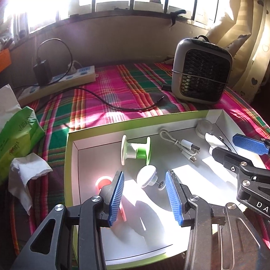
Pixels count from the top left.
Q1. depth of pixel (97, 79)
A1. 0.319 m

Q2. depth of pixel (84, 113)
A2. 0.217 m

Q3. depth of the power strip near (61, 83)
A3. 0.277 m

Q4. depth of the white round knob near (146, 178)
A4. 0.121 m

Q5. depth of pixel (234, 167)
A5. 0.096 m

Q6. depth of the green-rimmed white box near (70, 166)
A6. 0.124 m

